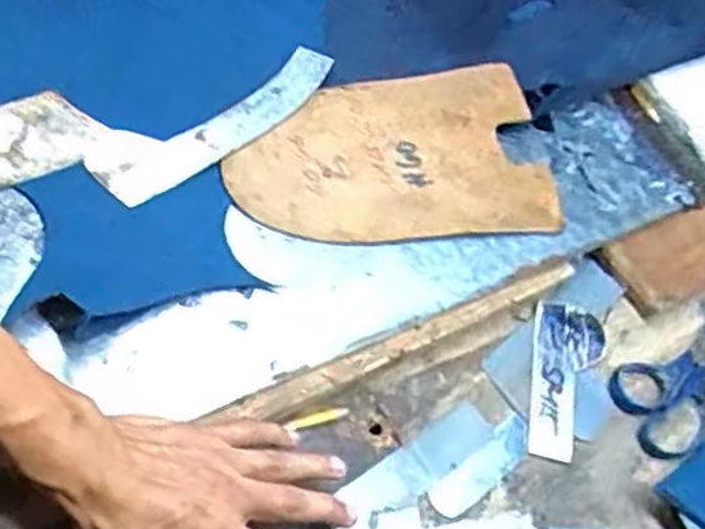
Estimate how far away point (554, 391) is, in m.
0.575
